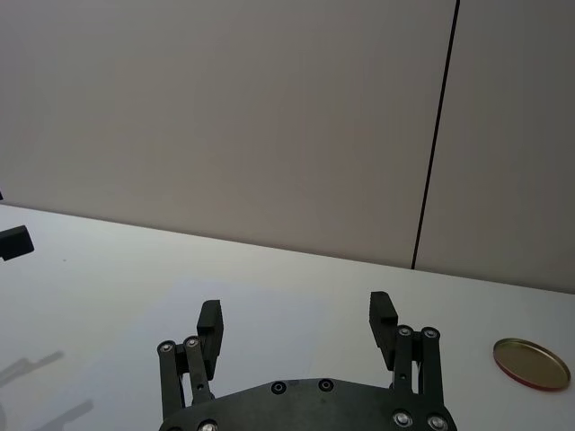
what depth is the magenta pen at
This photo doesn't show any magenta pen.
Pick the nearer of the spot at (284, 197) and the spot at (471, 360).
That would be the spot at (471, 360).
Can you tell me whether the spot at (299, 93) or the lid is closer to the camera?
I'd say the lid.
